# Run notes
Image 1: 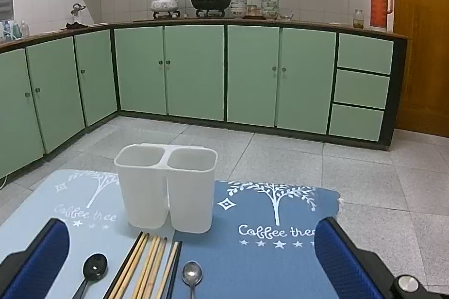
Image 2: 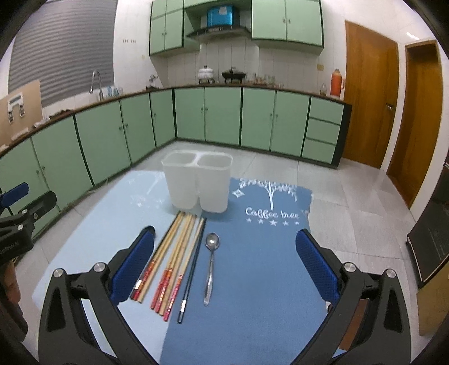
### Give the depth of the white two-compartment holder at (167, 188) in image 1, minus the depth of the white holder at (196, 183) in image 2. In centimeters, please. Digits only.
7.4

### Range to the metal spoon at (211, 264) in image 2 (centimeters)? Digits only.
28.7

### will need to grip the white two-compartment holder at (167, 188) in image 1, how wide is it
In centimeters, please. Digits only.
14.4

